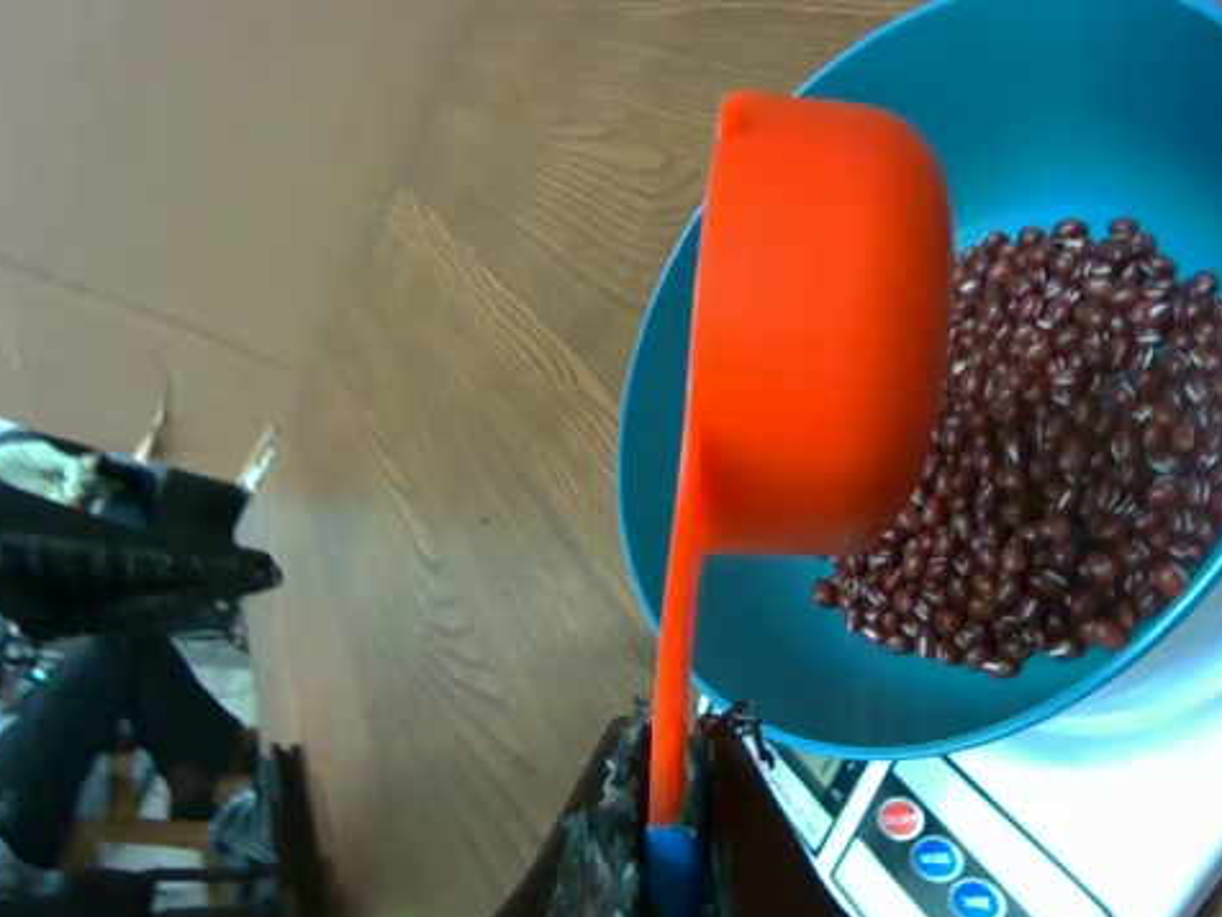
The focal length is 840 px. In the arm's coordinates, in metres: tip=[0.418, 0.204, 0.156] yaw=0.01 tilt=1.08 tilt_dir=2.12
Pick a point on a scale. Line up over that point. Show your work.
Scale: at (1087, 820)
Spot straight below the gripper: (1133, 803)
Error right in the image: about -0.011 m
Error up in the image: about -0.004 m
Image right, in the arm's axes = (cos(yaw), sin(yaw)) = (cos(0.01), sin(0.01)) = (1.000, 0.010)
Image up, in the arm's axes = (-sin(yaw), cos(yaw)) = (-0.010, 1.000)
Move = error right * image right + error up * image up = -0.011 * (1.000, 0.010) + (-0.004) * (-0.010, 1.000) = (-0.011, -0.004) m
Goal = tip + move = (0.418, 0.204) + (-0.011, -0.004) = (0.407, 0.200) m
Distance to move = sqrt((-0.011)^2 + (-0.004)^2) = 0.012 m
Lined up before the move (within 0.02 m)? 0.012 < 0.02, so yes
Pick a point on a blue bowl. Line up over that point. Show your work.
Blue bowl: at (1097, 106)
Spot straight below the gripper: (1133, 803)
Error right in the image: about 0.039 m (measured parallel to the ground, though from here the point appears left of the landing spot)
Error up in the image: about 0.144 m
Image right, in the arm's axes = (cos(yaw), sin(yaw)) = (cos(0.01), sin(0.01)) = (1.000, 0.010)
Image up, in the arm's axes = (-sin(yaw), cos(yaw)) = (-0.010, 1.000)
Move = error right * image right + error up * image up = 0.039 * (1.000, 0.010) + 0.144 * (-0.010, 1.000) = (0.038, 0.144) m
Goal = tip + move = (0.418, 0.204) + (0.038, 0.144) = (0.456, 0.348) m
Distance to move = sqrt(0.038^2 + 0.144^2) = 0.149 m
Lined up before the move (within 0.02 m)? 0.149 >= 0.02, so no
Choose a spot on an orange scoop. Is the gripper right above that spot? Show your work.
Orange scoop: at (822, 273)
Spot straight below the gripper: (1133, 803)
Error right in the image: about 0.026 m (measured parallel to the ground, though from here the point appears left of the landing spot)
Error up in the image: about 0.052 m
Image right, in the arm's axes = (cos(yaw), sin(yaw)) = (cos(0.01), sin(0.01)) = (1.000, 0.010)
Image up, in the arm's axes = (-sin(yaw), cos(yaw)) = (-0.010, 1.000)
Move = error right * image right + error up * image up = 0.026 * (1.000, 0.010) + 0.052 * (-0.010, 1.000) = (0.025, 0.052) m
Goal = tip + move = (0.418, 0.204) + (0.025, 0.052) = (0.443, 0.256) m
Distance to move = sqrt(0.025^2 + 0.052^2) = 0.058 m
Lined up (within 0.02 m)? 0.058 >= 0.02, so no
